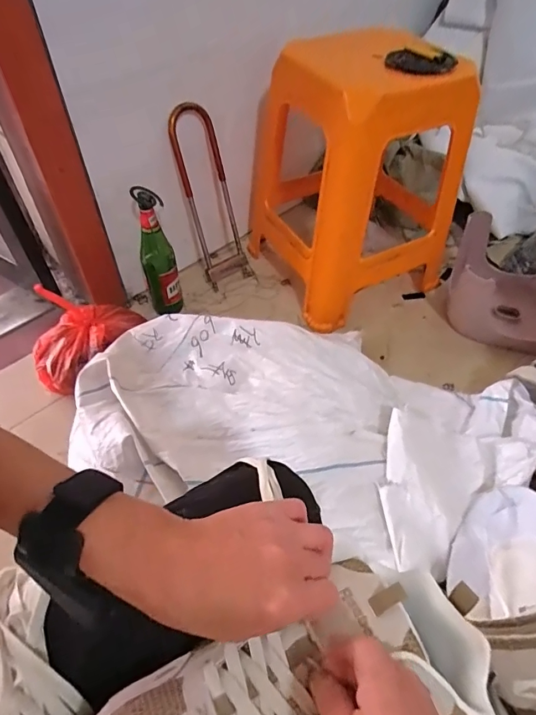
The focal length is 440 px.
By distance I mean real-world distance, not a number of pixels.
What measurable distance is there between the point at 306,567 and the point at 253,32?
907mm

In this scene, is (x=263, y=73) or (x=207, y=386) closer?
(x=207, y=386)

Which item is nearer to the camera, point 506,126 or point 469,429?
point 469,429

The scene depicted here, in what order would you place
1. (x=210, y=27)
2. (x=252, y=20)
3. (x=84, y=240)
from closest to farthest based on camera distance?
(x=210, y=27), (x=252, y=20), (x=84, y=240)

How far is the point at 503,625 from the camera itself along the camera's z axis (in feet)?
1.638

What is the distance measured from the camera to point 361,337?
92.3 cm

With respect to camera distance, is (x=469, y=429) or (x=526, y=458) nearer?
(x=526, y=458)

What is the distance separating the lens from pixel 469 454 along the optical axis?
734 mm

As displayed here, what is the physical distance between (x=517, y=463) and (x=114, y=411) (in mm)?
651

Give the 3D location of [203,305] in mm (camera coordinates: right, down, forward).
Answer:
(-152, -122, 1032)

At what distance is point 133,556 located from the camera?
0.761 ft

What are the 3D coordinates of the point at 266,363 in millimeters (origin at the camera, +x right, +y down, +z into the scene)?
(-3, 11, 783)

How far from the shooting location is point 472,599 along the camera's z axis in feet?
1.008

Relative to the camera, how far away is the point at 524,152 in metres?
1.103

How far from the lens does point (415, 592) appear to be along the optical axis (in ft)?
1.049

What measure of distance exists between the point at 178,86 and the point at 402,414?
0.779 meters

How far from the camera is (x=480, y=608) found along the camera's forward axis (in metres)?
0.590

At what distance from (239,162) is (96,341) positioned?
0.837 meters

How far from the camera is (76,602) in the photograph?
25.8cm

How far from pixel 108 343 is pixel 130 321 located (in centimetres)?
9.8

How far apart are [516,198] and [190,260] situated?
0.830 meters

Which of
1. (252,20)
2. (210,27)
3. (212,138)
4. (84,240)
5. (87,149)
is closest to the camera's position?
(210,27)

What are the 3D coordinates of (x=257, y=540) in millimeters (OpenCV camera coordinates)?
(-6, 102, 244)
